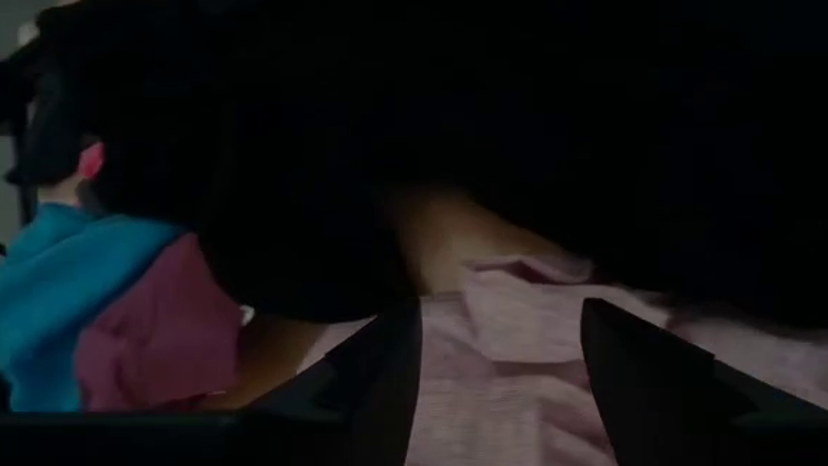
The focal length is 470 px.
Q: If the arm reached for the image centre instead of the maroon garment at [155, 356], which way would it be off from the maroon garment at [155, 356], left or right?
A: Right.
Q: If the robot turned its wrist camera as little as possible so that the maroon garment at [155, 356] just slipped out of view, would it turn left or right?
A: Right.
